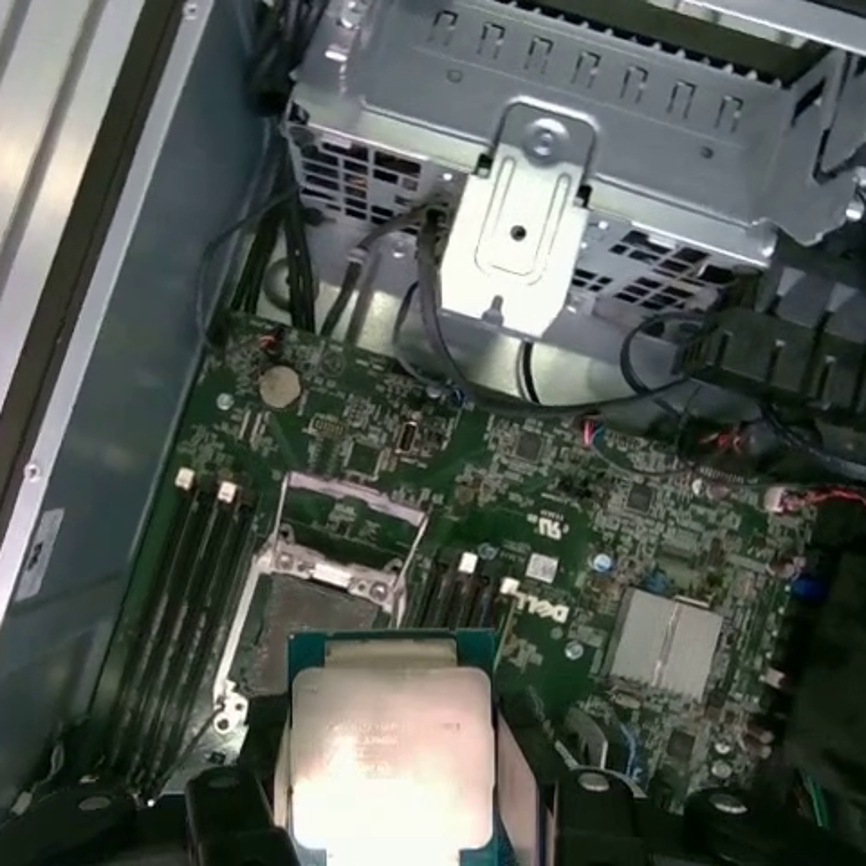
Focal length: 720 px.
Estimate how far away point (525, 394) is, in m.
0.36
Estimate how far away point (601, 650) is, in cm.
33.9
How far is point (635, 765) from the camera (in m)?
0.34
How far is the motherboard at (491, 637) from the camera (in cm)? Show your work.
Real size ≈ 30.3 cm
Edges: (145, 536), (758, 715)
Size in the image = √((758 - 145)² + (715 - 536)²) = 639 px
Distance from the camera = focal length · real size / size in the image = 720 · 30.3 / 639 = 34.1 cm
